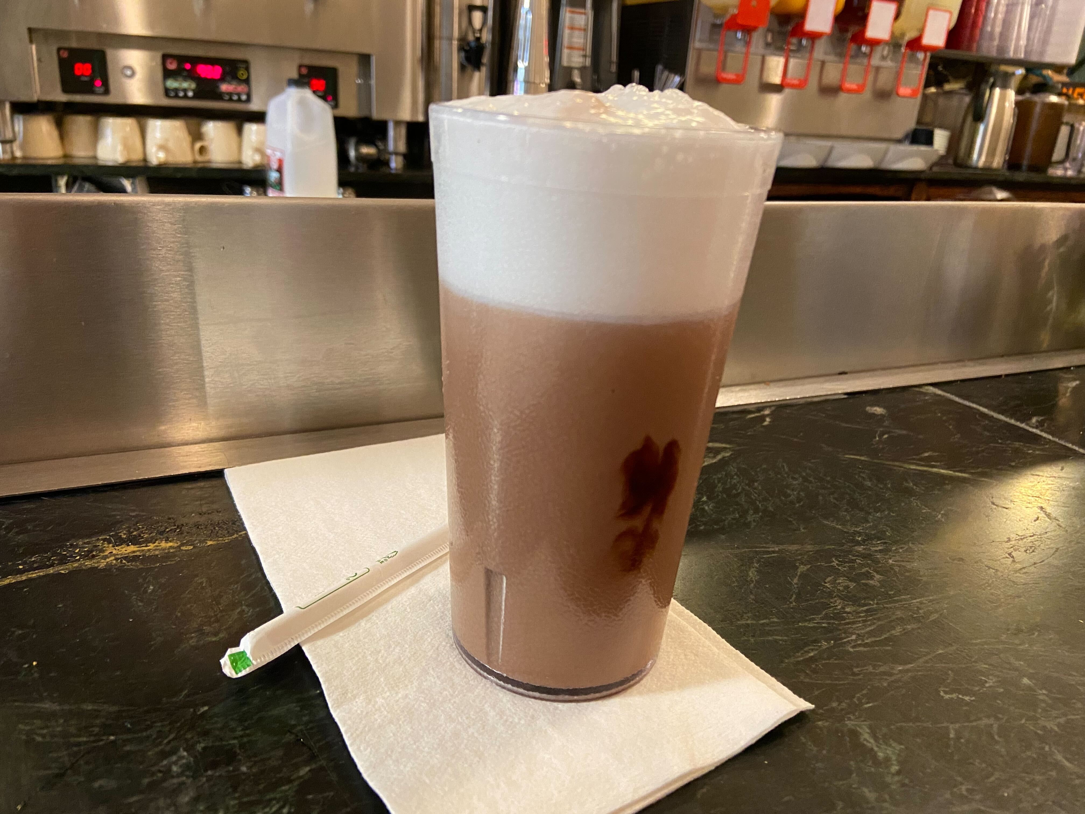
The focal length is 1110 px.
| the tall plastic tumbler longest dimension | 15.8 centimeters |
| distance the white foam head seen at (x=599, y=202) to the tall plastic tumbler seen at (x=582, y=364) | 4.1 centimeters |
| the white foam head span | 8.0 centimeters |
